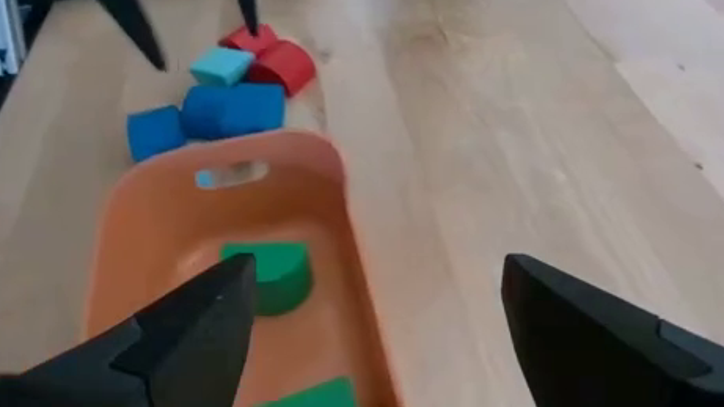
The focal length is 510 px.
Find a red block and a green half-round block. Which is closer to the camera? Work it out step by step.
Red block: pixel (285, 63), depth ≈ 33.2 cm
Green half-round block: pixel (285, 282), depth ≈ 21.7 cm
Depths: 21.7 < 33.2
Closer: green half-round block
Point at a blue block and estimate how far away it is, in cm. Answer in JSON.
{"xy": [219, 68], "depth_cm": 33.4}
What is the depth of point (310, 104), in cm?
32.9
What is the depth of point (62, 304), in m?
0.248
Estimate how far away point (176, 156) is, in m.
0.223
